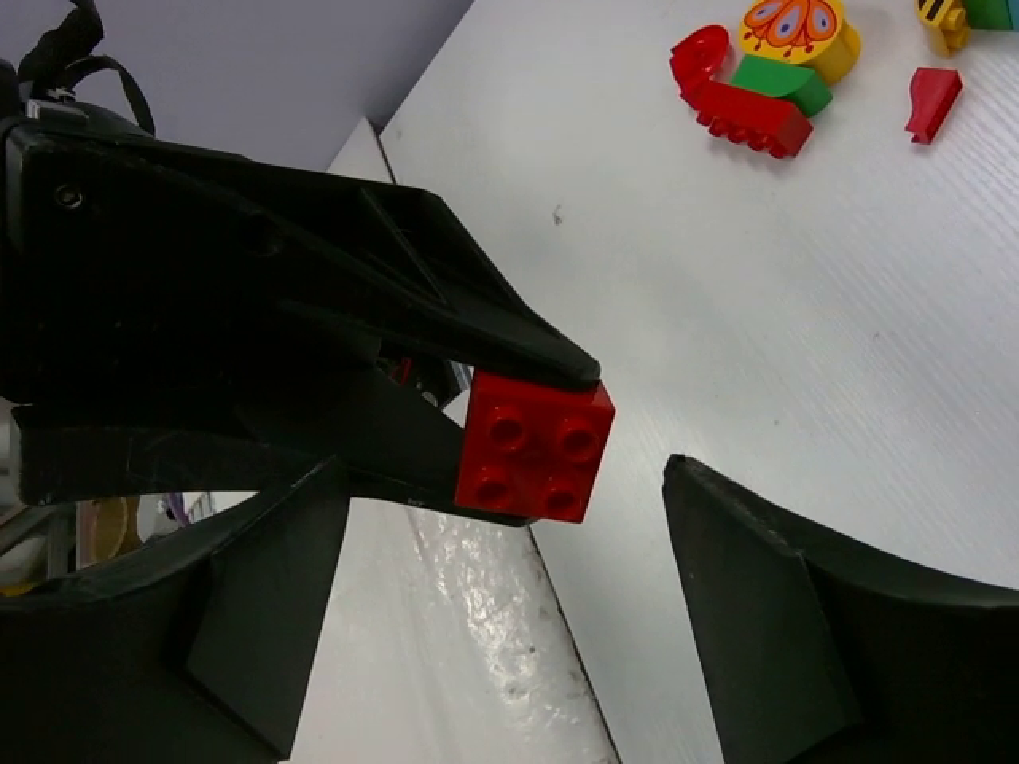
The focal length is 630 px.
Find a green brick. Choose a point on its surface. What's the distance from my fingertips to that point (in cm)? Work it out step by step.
Where the fingertips would meet: at (504, 467), depth ≈ 14.9 cm
Green brick: at (801, 86), depth ≈ 34.1 cm
Ahead = object depth − fingertip depth = 34.1 − 14.9 = 19.2 cm
Right of the fingertips ≈ 16.3 cm
Down from the fingertips ≈ -18.1 cm
Total distance = √(ahead² + right² + down²) = √(19.2² + 16.3² + (-18.1)²) = 31.0 cm
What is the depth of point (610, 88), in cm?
47.8
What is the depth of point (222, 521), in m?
0.102
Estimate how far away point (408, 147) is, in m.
0.661
